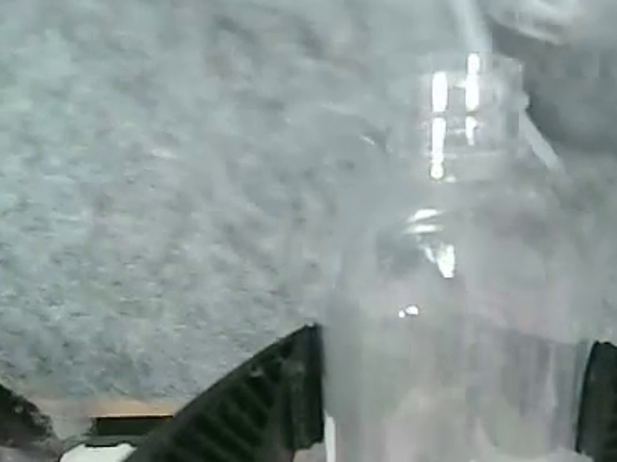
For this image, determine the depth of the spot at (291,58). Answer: 0.146m
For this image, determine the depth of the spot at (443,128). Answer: 0.137m
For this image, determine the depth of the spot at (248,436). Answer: 0.108m
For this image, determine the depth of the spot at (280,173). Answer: 0.163m
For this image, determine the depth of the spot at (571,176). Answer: 0.150m
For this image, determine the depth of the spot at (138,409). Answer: 0.220m
